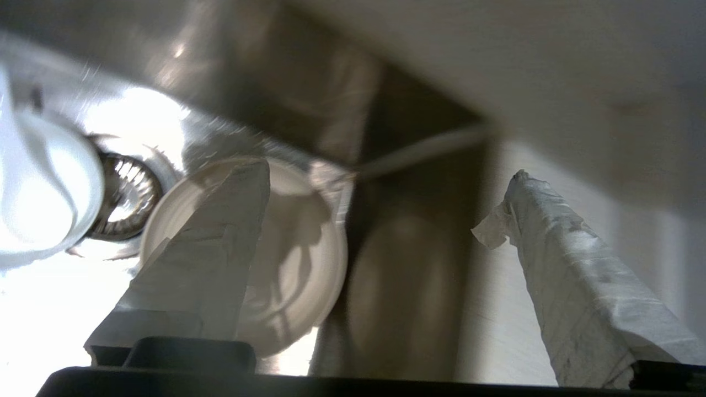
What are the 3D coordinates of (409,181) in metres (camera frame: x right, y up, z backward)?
(0.056, 0.019, -0.363)

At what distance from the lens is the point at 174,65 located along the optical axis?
0.294 m

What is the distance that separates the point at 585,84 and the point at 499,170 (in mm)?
124

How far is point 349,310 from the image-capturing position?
0.381m

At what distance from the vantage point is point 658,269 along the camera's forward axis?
31.3 centimetres

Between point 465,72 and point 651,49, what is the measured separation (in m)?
0.190

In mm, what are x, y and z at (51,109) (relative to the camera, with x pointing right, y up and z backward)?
(-247, 74, -287)

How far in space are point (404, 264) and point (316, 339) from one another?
142 mm

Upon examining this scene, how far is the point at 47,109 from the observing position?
0.286m

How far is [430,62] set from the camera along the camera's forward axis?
23.9 centimetres

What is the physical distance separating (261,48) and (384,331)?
0.259 meters

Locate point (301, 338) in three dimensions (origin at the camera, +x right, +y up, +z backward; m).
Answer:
(-0.057, -0.150, -0.385)

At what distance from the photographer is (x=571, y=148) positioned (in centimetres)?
28.8

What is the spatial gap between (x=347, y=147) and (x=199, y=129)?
0.149 meters

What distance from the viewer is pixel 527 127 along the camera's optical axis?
0.262m

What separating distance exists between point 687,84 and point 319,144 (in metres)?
0.353

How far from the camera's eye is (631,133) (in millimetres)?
344

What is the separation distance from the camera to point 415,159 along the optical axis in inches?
14.17
